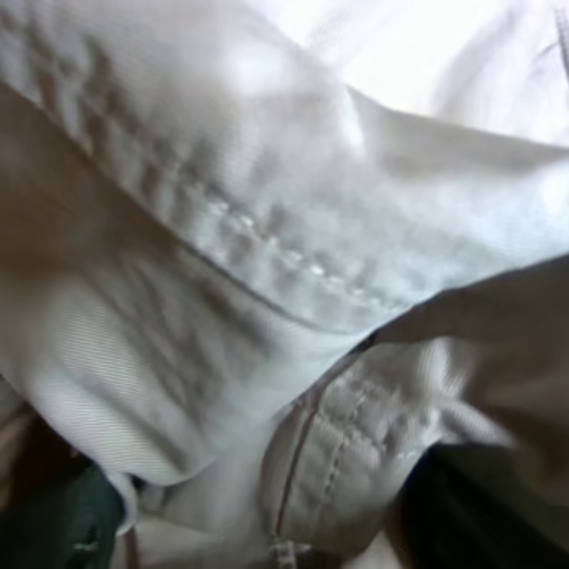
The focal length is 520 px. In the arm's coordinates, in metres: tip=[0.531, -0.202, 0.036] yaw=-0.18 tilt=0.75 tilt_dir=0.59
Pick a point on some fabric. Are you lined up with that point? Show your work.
Fabric: pixel (180, 218)
Going straight down, the gripper lands at: (264, 467)
Offset right in the picture ≈ -0.028 m
Offset up in the picture ≈ 0.040 m
Picture right, in the arm's axes = (cos(yaw), sin(yaw)) = (cos(-0.18), sin(-0.18)) = (0.984, -0.179)
Picture up, in the arm's axes = (-sin(yaw), cos(yaw)) = (0.179, 0.984)
Move = offset right * picture right + offset up * picture up = -0.028 * (0.984, -0.179) + 0.040 * (0.179, 0.984) = (-0.020, 0.044) m
New position = tip + move = (0.531, -0.202) + (-0.020, 0.044) = (0.511, -0.158) m
Distance to move = sqrt((-0.020)^2 + 0.044^2) = 0.048 m
Lined up (within 0.02 m)? 0.048 >= 0.02, so no
